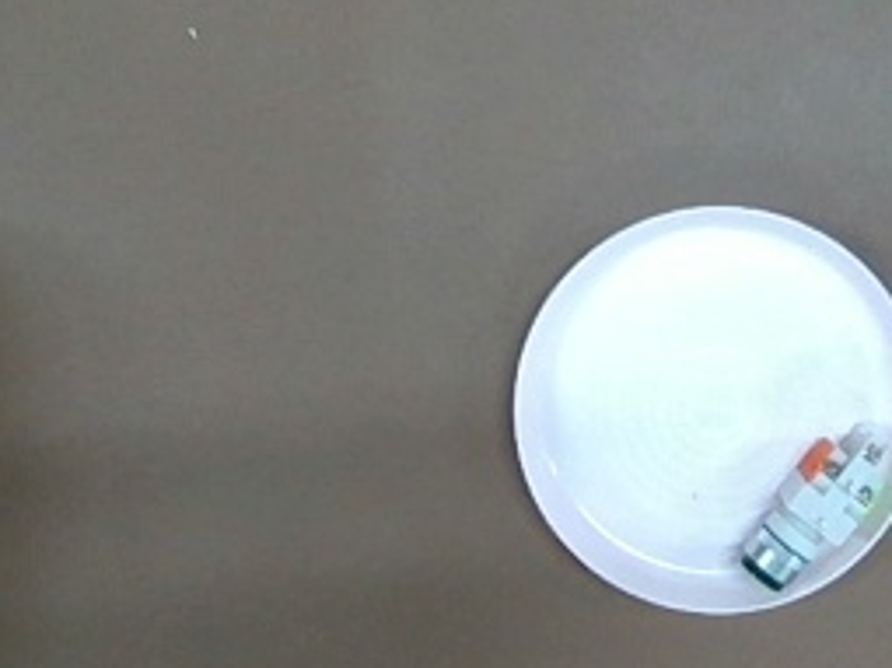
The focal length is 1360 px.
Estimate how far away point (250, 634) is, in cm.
64.0
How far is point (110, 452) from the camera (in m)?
0.637
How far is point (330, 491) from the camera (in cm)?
63.4
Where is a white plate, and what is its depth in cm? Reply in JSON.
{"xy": [718, 340], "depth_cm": 61.7}
